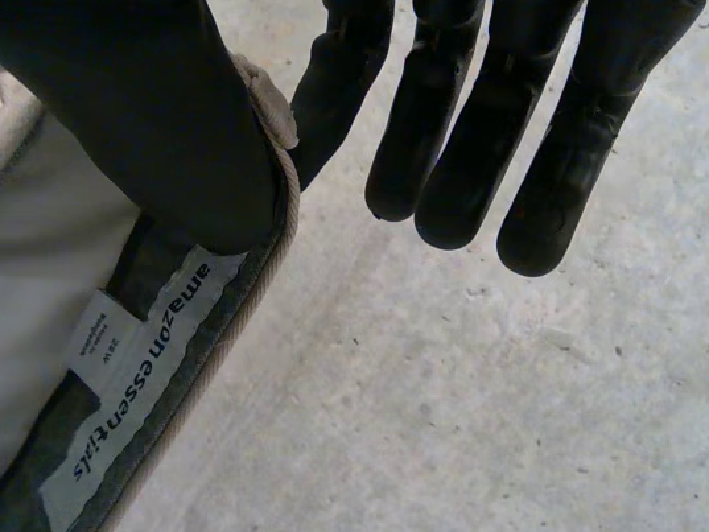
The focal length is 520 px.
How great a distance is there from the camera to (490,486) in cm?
63.2

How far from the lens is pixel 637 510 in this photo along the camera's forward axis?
593 mm

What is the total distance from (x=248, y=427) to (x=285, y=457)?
0.217 ft

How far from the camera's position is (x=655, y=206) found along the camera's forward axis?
0.68 metres

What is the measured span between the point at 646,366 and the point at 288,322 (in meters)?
0.47

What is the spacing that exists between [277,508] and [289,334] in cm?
22.6

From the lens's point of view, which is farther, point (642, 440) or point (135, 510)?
point (135, 510)

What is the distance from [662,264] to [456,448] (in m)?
0.35

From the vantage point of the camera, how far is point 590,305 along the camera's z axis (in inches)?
25.98

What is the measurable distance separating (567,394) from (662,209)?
0.28 m

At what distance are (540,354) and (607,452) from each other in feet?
0.45

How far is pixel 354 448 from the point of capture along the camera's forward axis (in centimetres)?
67.7

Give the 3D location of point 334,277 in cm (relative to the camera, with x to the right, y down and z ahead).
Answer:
(-2.8, 1.7, 74.1)

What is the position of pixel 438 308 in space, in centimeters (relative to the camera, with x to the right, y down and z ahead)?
(11.4, 5.7, 70.0)

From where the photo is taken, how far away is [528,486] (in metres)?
0.62

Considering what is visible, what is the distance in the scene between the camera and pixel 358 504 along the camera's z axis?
25.92 inches

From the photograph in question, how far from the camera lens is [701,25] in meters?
0.72

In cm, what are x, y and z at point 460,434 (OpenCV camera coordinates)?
(13.3, 21.3, 65.4)

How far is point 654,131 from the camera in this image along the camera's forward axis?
70.0 centimetres

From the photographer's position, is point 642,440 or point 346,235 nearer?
point 642,440
